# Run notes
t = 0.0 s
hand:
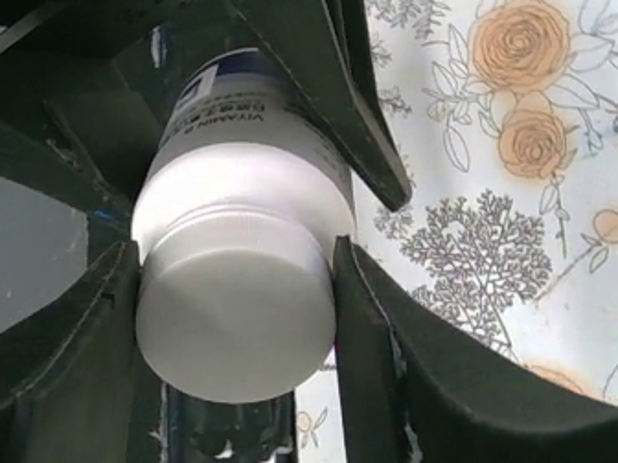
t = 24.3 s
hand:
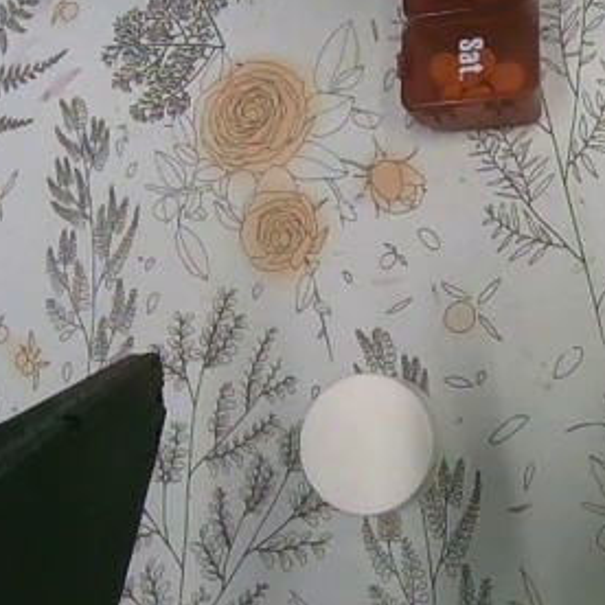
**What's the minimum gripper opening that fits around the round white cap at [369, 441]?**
3.9 cm.

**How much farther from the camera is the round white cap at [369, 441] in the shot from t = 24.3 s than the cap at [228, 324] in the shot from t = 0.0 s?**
9.9 cm.

